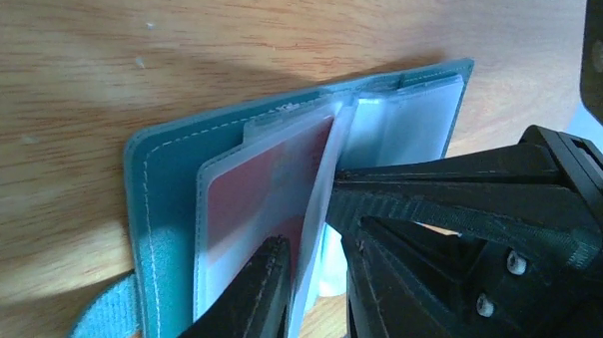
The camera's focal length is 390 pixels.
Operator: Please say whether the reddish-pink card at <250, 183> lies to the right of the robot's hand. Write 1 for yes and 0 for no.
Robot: 0
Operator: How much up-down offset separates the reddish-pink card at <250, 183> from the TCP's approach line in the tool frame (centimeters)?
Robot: Up by 1.2 cm
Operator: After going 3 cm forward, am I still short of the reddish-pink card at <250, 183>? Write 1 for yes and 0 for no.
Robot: 0
